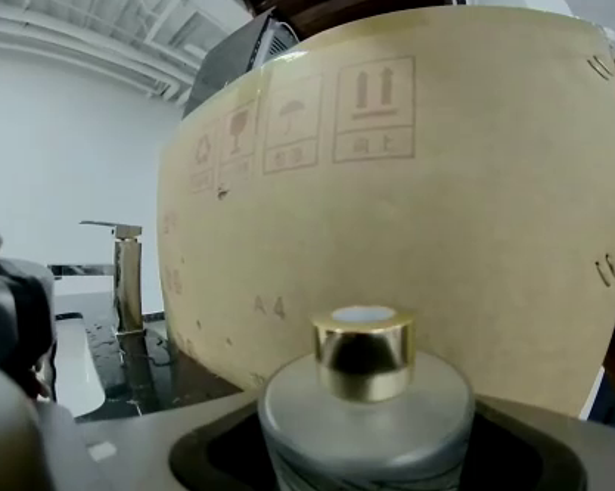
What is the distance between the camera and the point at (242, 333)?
approx. 20.3 centimeters
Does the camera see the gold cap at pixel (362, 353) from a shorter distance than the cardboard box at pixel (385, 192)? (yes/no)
yes
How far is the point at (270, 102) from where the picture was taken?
approx. 16.9 centimeters
